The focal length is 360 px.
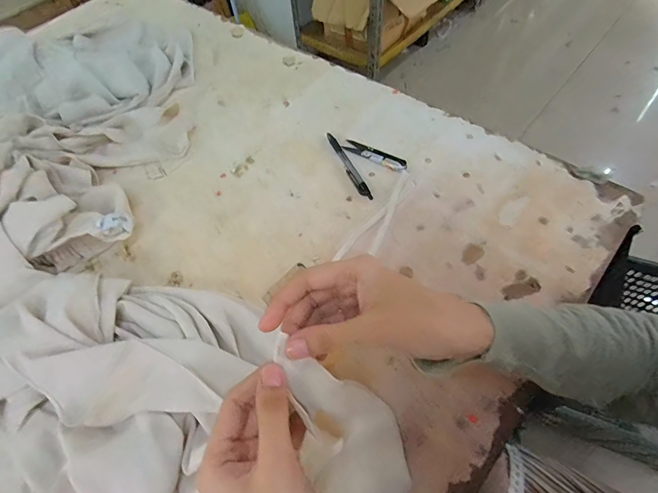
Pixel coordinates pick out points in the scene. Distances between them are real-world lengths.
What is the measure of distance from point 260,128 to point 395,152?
0.22 m

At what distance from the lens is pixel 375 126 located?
55.1 centimetres

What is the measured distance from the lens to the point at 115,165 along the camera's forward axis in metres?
0.55

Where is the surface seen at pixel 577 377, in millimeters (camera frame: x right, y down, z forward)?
(209, 110, 303)

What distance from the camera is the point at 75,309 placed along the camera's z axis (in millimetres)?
370

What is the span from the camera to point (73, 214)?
1.533 feet

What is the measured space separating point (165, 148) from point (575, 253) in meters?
0.58

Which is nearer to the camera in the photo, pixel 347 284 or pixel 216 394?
pixel 347 284

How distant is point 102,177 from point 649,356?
66.8 cm

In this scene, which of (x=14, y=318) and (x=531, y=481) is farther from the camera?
(x=531, y=481)

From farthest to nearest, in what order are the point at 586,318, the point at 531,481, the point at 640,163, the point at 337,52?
1. the point at 337,52
2. the point at 640,163
3. the point at 531,481
4. the point at 586,318

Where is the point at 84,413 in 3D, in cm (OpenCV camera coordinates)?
(-22.9, 15.7, 33.8)

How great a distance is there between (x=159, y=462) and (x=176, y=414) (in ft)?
0.13

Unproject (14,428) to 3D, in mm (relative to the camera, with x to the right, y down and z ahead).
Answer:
(-308, 178, 353)

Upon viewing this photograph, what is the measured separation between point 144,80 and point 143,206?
0.851 ft

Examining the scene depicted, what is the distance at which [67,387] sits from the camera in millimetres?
351

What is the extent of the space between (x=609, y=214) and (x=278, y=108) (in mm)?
494

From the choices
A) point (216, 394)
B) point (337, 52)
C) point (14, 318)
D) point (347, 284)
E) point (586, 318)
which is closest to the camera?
point (347, 284)

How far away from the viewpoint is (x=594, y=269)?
40.0 cm

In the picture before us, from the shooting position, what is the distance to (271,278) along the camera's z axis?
0.43 meters

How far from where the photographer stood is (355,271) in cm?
23.3

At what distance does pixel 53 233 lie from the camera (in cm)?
43.0

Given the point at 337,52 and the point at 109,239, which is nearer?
the point at 109,239
